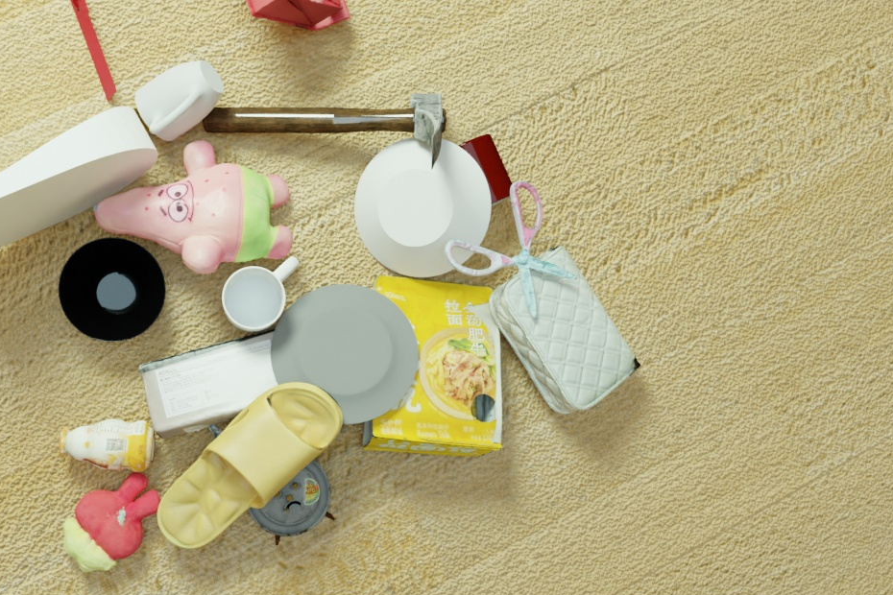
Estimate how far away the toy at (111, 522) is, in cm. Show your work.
Edges: (67, 552), (158, 492)
Actual size ≈ 13.2 cm
Size in pixels = √((158 − 67)² + (552 − 492)²) = 109 px
Focal length ≈ 880 px
Distance from the camera = focal length × actual size / size in pixels = 880 × 13.2 / 109 = 106.6 cm
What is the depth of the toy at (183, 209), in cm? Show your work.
Edges: (94, 211), (292, 246)
Actual size ≈ 24.0 cm
Size in pixels = √((292 − 94)² + (246 − 211)²) = 201 px
Distance from the camera = focal length × actual size / size in pixels = 880 × 24.0 / 201 = 105.1 cm
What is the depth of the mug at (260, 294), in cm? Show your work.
Edges: (230, 322), (298, 260)
Actual size ≈ 11.2 cm
Size in pixels = √((298 − 230)² + (322 − 260)²) = 92 px
Distance from the camera = focal length × actual size / size in pixels = 880 × 11.2 / 92 = 107.1 cm
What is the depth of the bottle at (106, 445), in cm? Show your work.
Edges: (60, 443), (153, 447)
Actual size ≈ 11.2 cm
Size in pixels = √((153 − 60)² + (447 − 443)²) = 93 px
Distance from the camera = focal length × actual size / size in pixels = 880 × 11.2 / 93 = 106.0 cm
